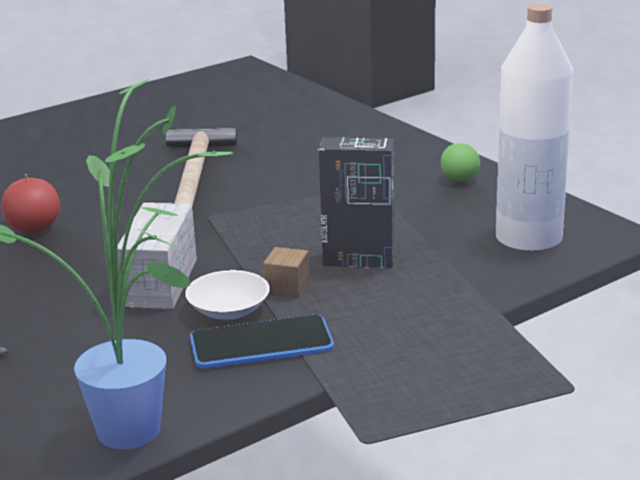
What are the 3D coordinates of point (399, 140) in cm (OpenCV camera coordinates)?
(12.6, -15.7, 196.2)

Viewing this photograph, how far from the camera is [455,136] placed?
150.18 inches

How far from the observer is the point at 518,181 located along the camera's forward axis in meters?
1.58

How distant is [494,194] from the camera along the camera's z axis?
177.0 centimetres

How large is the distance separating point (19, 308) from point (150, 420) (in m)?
0.35

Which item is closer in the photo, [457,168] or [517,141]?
[517,141]

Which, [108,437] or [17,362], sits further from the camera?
[17,362]

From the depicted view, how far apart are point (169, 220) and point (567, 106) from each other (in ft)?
1.69

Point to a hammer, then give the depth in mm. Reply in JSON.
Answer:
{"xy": [197, 145], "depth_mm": 1904}

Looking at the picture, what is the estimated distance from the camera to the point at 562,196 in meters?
1.60

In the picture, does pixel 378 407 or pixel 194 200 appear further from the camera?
pixel 194 200

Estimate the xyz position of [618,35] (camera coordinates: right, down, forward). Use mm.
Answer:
(1117, -765, 4646)

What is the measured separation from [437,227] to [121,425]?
0.60 meters

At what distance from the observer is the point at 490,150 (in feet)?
12.16

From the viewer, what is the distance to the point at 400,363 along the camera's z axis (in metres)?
1.38

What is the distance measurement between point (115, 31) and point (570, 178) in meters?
2.16

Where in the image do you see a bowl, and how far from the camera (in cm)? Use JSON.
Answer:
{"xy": [227, 294], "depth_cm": 152.5}

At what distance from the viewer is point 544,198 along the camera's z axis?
158.2 cm

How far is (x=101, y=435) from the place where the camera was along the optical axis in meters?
1.26
